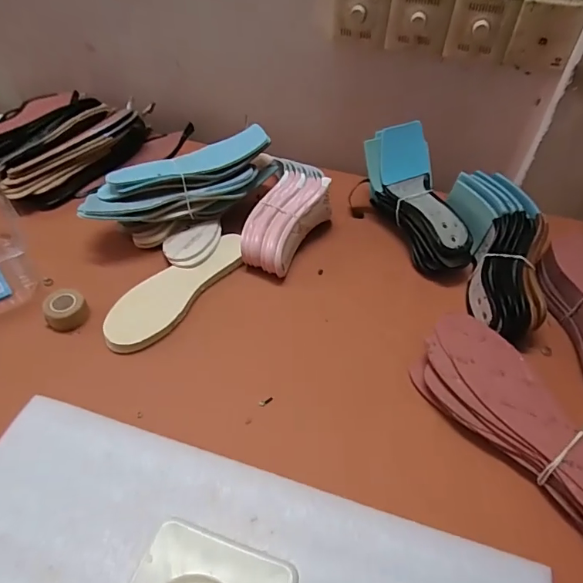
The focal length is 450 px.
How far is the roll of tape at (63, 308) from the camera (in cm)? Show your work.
Opposite edges: (42, 310), (89, 310)
Actual size ≈ 5.9 cm
Size in the image = 89 − 42 = 47 px
Depth = focal length × actual size ÷ size in the image = 450 × 5.9 ÷ 47 = 56.5 cm
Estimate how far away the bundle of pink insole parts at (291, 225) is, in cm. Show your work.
Opposite edges: (307, 164), (267, 273)
Actual size ≈ 17.3 cm
Size in the image = √((307 − 267)² + (273 − 164)²) = 116 px
Depth = focal length × actual size ÷ size in the image = 450 × 17.3 ÷ 116 = 67.1 cm
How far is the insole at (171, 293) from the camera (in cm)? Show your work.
Opposite edges: (104, 340), (240, 249)
Actual size ≈ 21.9 cm
Size in the image = √((240 − 104)² + (340 − 249)²) = 164 px
Depth = focal length × actual size ÷ size in the image = 450 × 21.9 ÷ 164 = 60.1 cm
